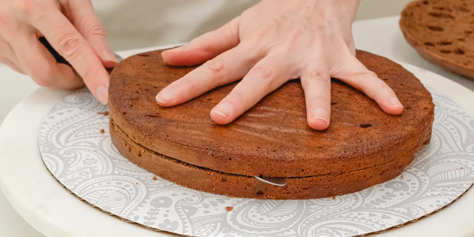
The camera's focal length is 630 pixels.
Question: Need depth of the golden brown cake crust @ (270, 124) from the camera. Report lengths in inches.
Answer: around 17.6 in

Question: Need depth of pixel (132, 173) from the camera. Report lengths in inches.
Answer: around 17.8 in

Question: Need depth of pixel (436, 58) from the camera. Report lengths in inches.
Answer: around 23.4 in

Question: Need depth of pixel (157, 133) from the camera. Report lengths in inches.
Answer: around 17.2 in

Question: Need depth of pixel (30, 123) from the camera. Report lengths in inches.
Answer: around 19.6 in

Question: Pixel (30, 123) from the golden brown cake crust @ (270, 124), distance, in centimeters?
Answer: around 19.5 cm

